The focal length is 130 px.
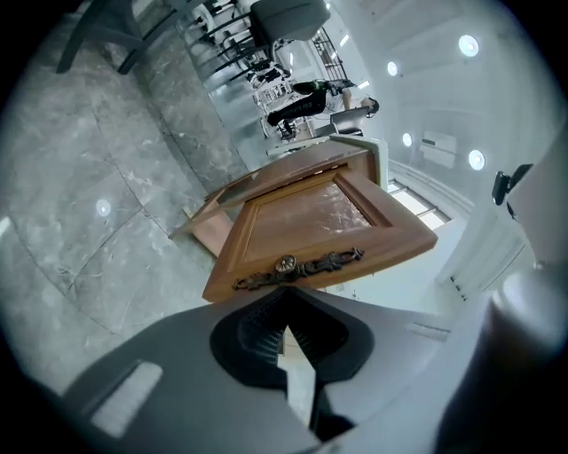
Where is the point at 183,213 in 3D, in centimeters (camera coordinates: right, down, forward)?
(-52.6, -5.9, 58.6)

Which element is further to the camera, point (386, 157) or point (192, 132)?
point (192, 132)

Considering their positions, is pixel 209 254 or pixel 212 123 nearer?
pixel 212 123

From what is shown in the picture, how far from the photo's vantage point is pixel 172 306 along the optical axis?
0.413 metres

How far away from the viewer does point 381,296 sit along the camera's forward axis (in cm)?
222.7

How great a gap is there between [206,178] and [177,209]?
0.865ft

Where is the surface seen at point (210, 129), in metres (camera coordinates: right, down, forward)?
(-0.379, -0.483, 0.536)

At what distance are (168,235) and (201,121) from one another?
580 mm

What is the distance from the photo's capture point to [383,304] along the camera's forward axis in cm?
208.7

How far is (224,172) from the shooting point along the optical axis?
69.4cm

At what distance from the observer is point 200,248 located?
64.1cm

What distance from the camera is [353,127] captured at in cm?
111.7

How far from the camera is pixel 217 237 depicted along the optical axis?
0.610 meters

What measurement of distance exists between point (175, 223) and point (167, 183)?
0.213m

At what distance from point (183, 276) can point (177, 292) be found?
0.080m

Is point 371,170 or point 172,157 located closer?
point 371,170

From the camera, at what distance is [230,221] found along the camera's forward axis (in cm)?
69.1
